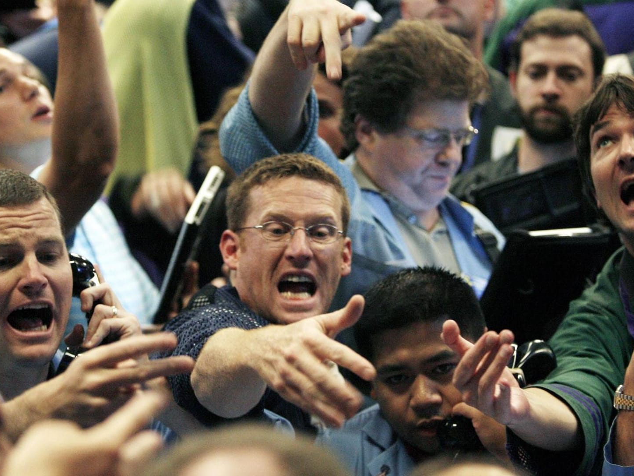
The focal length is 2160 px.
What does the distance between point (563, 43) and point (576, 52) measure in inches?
3.1

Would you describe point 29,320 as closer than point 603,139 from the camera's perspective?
Yes

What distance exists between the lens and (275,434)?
2832 millimetres

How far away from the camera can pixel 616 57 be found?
33.5 feet

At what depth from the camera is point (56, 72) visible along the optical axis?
30.8ft

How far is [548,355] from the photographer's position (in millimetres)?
5703

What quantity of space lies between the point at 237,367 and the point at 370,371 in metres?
0.76

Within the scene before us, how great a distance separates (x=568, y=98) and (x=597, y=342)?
3.35 metres

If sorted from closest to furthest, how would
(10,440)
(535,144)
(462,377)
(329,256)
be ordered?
(10,440), (462,377), (329,256), (535,144)

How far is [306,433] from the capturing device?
566 cm

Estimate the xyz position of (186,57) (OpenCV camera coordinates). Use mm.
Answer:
(-610, -843, 10122)

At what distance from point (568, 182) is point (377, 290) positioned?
240 centimetres

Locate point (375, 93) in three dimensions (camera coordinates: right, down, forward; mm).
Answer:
(205, -505, 7550)

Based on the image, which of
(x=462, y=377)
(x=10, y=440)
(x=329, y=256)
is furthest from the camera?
(x=329, y=256)

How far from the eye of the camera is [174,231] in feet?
28.8

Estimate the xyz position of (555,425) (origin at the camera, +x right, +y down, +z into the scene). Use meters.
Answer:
(0.57, 0.45, 5.21)

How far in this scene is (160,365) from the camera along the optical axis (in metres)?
3.98

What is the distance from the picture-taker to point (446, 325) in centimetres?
461

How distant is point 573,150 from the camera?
9227 millimetres

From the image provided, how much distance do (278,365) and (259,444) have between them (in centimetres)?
130

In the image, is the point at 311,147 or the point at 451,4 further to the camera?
the point at 451,4

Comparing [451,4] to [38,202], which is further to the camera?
[451,4]

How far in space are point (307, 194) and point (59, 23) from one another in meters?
0.92
